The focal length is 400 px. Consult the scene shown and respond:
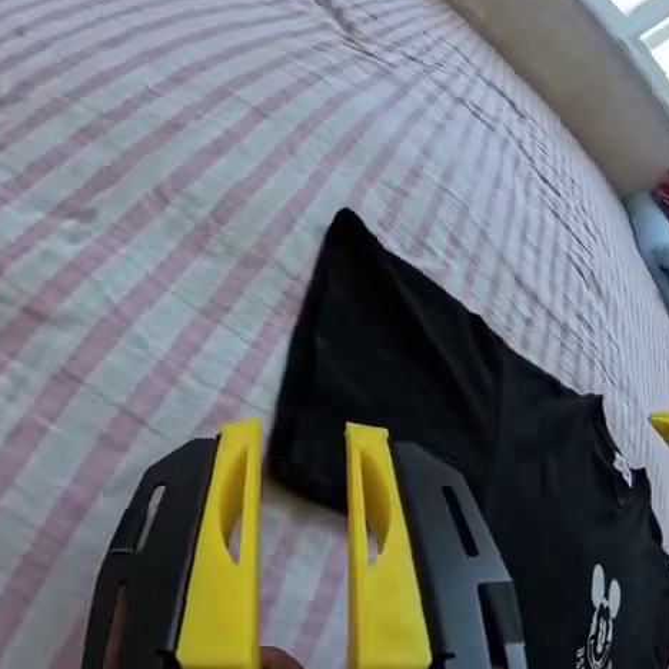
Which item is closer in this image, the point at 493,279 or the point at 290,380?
the point at 290,380

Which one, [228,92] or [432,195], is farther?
[432,195]

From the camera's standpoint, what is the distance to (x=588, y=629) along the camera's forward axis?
0.29m

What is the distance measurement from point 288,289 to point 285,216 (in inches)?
2.19

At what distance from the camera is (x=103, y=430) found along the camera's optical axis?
0.486 feet

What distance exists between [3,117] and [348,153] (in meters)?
0.26

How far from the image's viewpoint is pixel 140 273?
0.618 feet

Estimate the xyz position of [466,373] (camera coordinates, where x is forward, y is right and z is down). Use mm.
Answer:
(306, 103, 27)

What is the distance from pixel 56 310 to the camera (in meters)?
0.16

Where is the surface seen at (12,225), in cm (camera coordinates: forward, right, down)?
(15.7, -15.3, -6.3)

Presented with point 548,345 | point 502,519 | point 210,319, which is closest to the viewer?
point 210,319

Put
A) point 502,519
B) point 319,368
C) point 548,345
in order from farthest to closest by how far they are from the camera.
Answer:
point 548,345
point 502,519
point 319,368

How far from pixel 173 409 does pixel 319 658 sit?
14.6 centimetres

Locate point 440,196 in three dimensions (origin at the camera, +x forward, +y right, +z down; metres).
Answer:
(0.393, 0.106, -0.139)

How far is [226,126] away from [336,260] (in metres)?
0.12

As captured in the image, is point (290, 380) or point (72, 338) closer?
point (72, 338)

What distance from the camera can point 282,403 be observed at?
0.20 meters

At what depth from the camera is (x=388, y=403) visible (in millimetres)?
247

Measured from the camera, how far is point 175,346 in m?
0.18

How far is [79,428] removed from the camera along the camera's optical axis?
143mm

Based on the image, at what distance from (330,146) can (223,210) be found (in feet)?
0.45

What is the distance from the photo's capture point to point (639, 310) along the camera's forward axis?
0.75 meters

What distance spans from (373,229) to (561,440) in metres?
0.27
